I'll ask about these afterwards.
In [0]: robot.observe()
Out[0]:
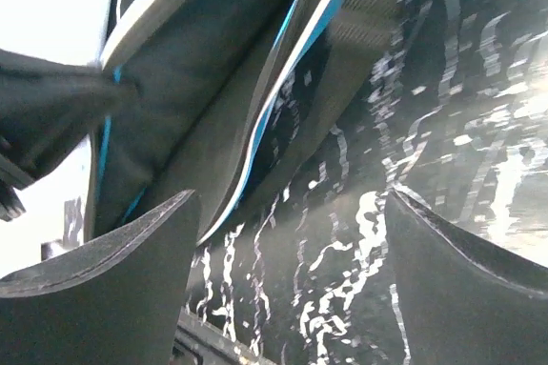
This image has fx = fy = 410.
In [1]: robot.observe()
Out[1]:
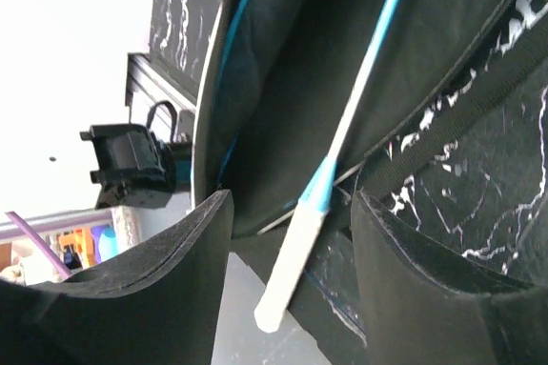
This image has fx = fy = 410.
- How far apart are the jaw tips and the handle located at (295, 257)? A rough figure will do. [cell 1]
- I estimate 0.23 m.
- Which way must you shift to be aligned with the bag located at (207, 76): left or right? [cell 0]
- Confirmed: left.
